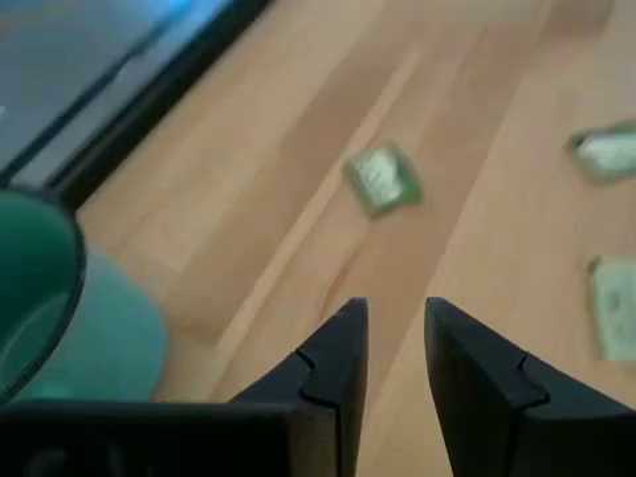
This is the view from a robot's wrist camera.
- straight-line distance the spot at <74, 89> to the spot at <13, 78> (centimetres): 30
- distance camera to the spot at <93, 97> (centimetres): 168
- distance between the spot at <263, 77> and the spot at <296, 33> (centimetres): 6
